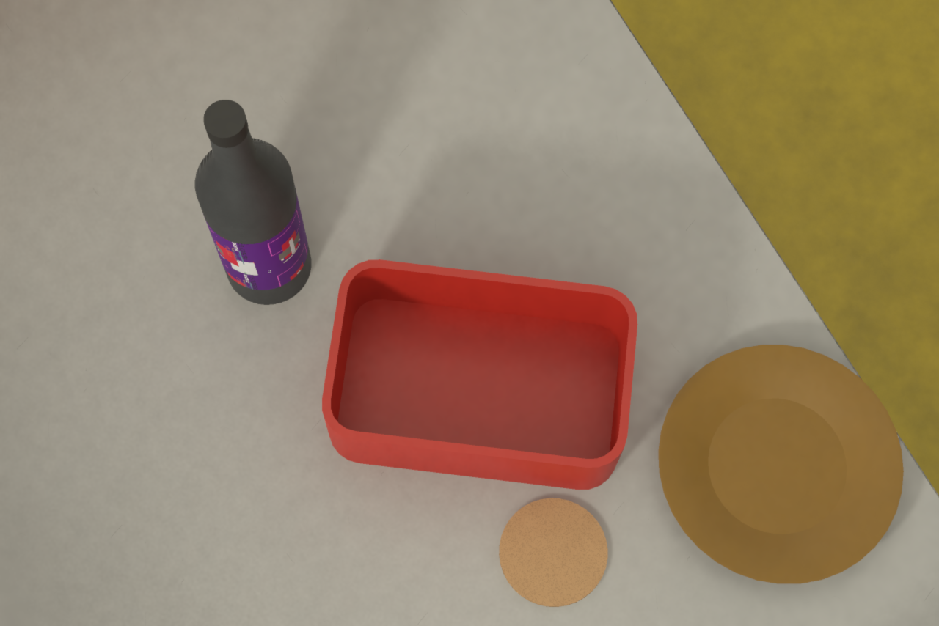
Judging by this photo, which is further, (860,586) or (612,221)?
(612,221)

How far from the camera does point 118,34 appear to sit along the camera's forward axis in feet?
4.927

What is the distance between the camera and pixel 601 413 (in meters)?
1.390

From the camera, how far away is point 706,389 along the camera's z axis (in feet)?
4.549

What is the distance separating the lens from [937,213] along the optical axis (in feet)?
7.253

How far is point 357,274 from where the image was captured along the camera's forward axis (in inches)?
52.85

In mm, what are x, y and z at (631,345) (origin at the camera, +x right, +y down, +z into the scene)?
(133, 27, 1325)

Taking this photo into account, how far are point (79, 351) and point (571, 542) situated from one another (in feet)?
1.496

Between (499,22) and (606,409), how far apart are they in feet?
1.264

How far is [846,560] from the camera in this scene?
1.338m

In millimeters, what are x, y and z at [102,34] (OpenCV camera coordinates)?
(-341, -259, 1501)

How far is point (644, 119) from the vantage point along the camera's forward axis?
4.862 feet

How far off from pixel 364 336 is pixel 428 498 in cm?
15.4

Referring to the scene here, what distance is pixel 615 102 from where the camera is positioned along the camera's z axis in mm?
1487

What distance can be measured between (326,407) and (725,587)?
1.198ft

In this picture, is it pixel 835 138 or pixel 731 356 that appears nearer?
pixel 731 356
